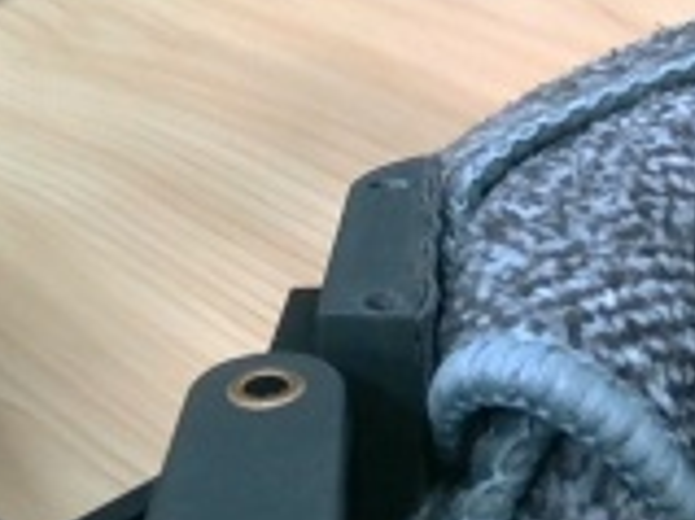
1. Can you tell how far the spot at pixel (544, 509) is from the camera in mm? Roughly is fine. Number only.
74
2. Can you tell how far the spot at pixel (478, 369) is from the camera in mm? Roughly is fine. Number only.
74
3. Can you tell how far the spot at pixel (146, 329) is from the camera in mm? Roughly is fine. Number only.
257
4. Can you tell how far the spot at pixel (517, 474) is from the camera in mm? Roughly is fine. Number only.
74
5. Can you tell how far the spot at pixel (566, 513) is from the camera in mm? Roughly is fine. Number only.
73
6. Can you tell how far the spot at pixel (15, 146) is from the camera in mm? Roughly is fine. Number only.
353
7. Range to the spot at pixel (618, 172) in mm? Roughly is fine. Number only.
83
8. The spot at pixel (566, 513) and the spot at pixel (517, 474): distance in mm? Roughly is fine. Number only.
5
